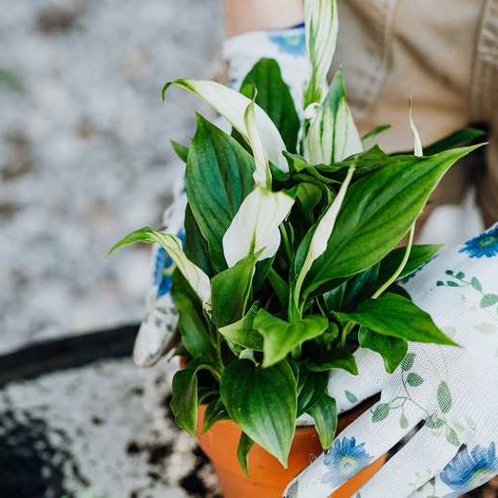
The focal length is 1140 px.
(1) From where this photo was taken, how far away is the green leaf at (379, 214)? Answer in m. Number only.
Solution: 0.595
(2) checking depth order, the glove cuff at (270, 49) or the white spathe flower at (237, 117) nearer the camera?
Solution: white spathe flower
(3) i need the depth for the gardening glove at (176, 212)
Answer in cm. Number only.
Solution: 75.4
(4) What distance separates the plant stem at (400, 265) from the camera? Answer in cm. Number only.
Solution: 61.0
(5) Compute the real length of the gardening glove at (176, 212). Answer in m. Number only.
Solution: 0.249
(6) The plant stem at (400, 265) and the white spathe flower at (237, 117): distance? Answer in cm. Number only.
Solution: 11.9
